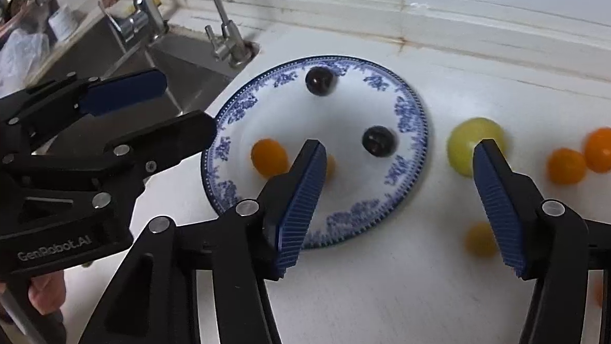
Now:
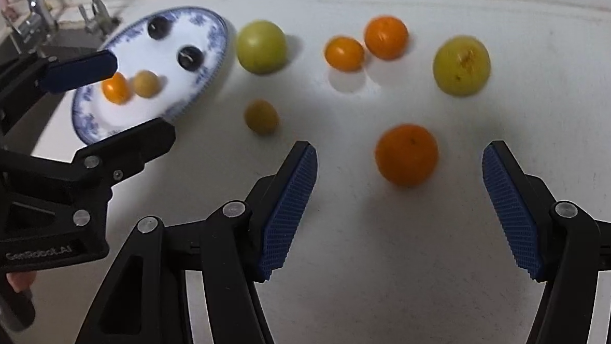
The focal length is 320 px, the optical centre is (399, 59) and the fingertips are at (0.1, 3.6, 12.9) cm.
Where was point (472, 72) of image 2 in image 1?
out of view
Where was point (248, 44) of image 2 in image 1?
[466, 147]
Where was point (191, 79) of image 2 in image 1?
[383, 170]
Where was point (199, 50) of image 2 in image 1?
[390, 132]
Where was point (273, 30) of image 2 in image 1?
[493, 131]
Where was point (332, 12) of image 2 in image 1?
[535, 97]
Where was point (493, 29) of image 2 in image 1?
out of view
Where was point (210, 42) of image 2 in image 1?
[401, 120]
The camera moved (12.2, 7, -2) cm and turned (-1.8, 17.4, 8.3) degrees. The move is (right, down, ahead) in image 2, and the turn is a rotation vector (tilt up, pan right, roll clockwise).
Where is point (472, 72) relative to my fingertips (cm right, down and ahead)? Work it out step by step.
Match in image 1: out of view, so can't triangulate
Depth ≈ 23.9 cm
Right of the camera ≈ 5.6 cm
Down from the camera ≈ 1.1 cm
From the fingertips = (right, down, depth) - fingertips = (5.6, 1.1, 23.9) - (0.1, 3.6, 12.9) = (5.5, -2.5, 11.0) cm
Would the fingertips close on that exact spot? no
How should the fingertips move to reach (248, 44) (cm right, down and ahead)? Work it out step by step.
Match in image 1: (466, 147)
Lens distortion: too large to triangulate
Depth ≈ 25.7 cm
Right of the camera ≈ -13.1 cm
Down from the camera ≈ -1.2 cm
From the fingertips = (right, down, depth) - fingertips = (-13.1, -1.2, 25.7) - (0.1, 3.6, 12.9) = (-13.2, -4.8, 12.8) cm
Would the fingertips close on that exact spot? no
